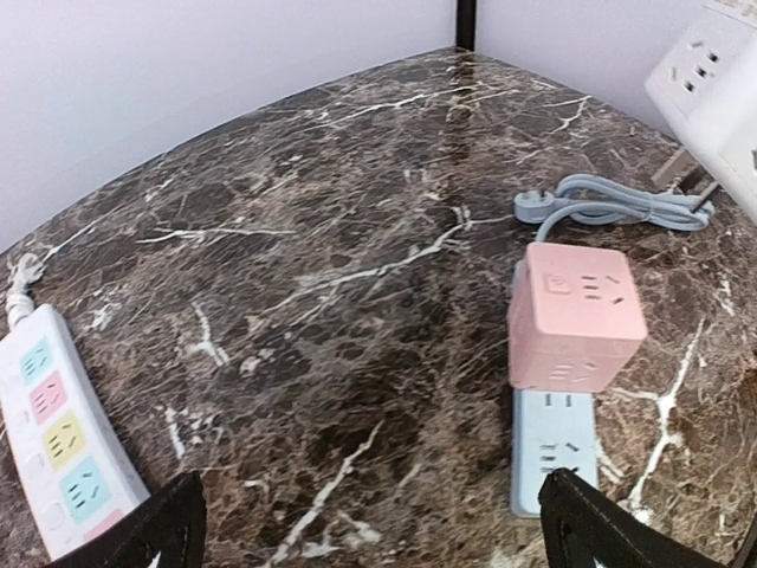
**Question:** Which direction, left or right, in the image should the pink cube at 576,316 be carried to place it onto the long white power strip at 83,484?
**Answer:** Left

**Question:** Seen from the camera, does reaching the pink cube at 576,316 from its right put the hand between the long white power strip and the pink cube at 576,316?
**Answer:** No

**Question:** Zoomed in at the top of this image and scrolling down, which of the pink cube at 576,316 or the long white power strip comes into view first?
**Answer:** The pink cube

